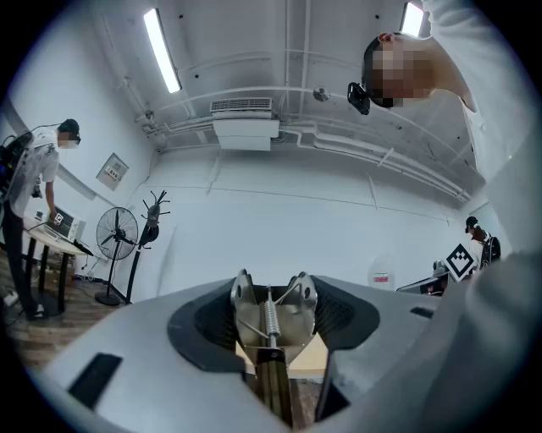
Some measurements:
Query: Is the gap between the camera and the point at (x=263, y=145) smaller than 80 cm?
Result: no
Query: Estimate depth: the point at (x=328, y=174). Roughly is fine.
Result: I'd say 198 cm.
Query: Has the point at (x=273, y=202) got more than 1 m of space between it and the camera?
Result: yes
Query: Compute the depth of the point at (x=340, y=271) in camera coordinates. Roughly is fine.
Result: Estimated at 135 cm.
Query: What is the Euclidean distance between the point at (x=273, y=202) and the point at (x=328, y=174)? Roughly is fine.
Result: Somewhere around 106 cm.
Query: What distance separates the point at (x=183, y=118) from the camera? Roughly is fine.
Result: I'd say 181 cm.
